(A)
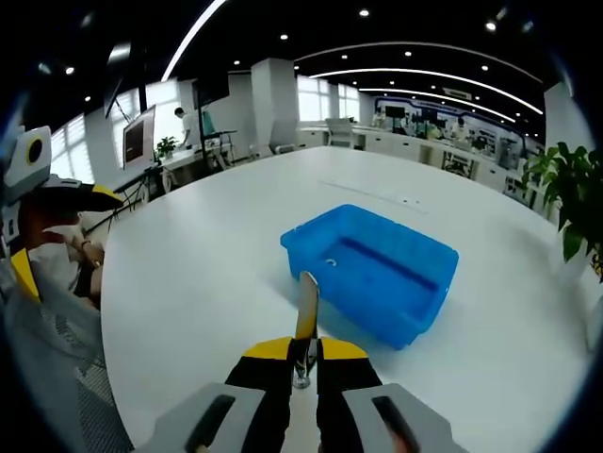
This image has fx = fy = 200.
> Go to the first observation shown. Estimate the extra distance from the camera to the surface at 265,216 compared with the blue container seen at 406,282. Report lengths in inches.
6.1 inches
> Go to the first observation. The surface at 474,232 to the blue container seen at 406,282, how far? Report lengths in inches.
9.6 inches
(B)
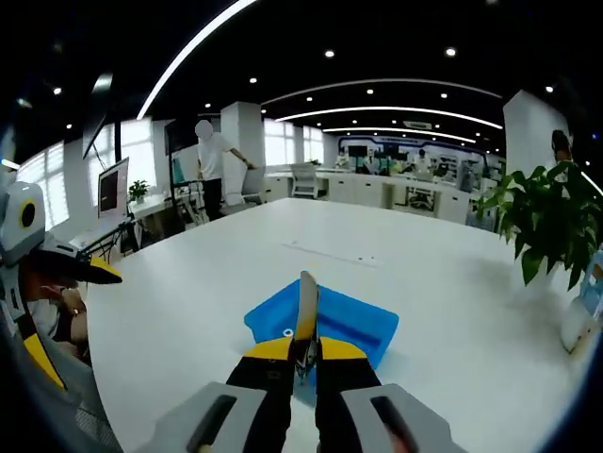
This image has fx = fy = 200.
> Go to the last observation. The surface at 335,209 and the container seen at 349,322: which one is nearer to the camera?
the container seen at 349,322
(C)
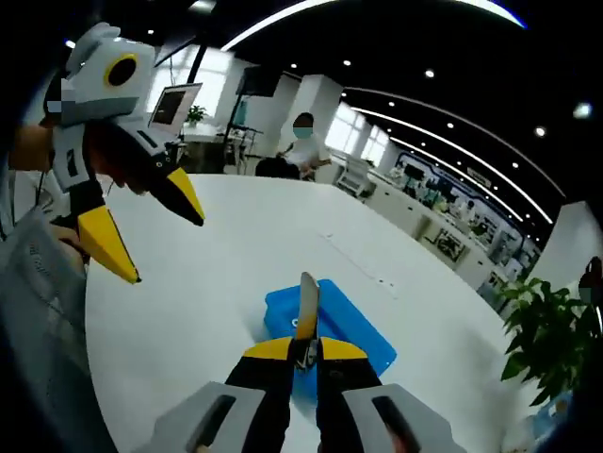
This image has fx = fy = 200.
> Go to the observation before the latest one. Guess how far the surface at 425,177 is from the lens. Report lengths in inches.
133.8 inches
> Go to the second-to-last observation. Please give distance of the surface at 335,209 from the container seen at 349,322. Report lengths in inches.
27.5 inches
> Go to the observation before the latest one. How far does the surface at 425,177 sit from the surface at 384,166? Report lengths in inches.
53.4 inches
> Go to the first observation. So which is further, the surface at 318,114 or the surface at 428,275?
the surface at 318,114
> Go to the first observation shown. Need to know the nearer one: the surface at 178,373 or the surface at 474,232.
the surface at 178,373
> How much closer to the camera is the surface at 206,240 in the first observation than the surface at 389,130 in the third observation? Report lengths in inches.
180.4 inches
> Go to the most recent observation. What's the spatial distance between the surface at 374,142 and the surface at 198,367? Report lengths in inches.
245.8 inches
